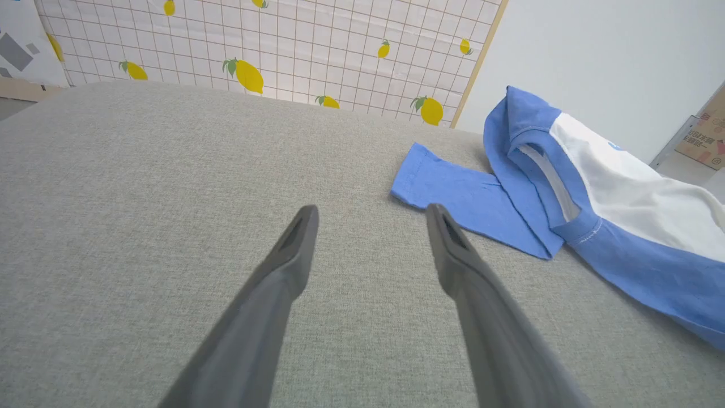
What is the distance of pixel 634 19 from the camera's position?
2.986 feet

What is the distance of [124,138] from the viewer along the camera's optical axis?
249 mm

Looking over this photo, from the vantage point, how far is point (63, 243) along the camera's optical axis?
0.531 feet

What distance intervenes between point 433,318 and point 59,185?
11.21 inches

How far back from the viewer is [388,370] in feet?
0.480

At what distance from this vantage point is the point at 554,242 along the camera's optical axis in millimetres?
238

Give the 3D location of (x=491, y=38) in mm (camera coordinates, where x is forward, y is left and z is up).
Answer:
(790, -373, 455)

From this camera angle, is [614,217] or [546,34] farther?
[546,34]

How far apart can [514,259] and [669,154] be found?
1779 mm

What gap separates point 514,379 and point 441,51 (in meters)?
0.907

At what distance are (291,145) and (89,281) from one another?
18.7 centimetres

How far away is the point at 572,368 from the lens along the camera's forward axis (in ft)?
0.546

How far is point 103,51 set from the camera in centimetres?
77.3

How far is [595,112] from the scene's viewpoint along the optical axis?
1.140 m

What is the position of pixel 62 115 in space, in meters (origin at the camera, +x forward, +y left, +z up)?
(0.269, 0.311, 0.082)

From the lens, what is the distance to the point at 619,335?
189 mm

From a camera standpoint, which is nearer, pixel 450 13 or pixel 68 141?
pixel 68 141

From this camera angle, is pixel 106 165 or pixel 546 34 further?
pixel 546 34

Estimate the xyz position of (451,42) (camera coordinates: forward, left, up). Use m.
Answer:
(0.793, -0.256, 0.443)

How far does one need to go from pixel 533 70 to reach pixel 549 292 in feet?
3.619

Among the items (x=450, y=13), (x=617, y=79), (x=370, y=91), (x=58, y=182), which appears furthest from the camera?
(x=617, y=79)

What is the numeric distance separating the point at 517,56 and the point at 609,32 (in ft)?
1.067

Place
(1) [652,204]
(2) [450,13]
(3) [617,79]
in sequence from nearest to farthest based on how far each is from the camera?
1. (1) [652,204]
2. (2) [450,13]
3. (3) [617,79]
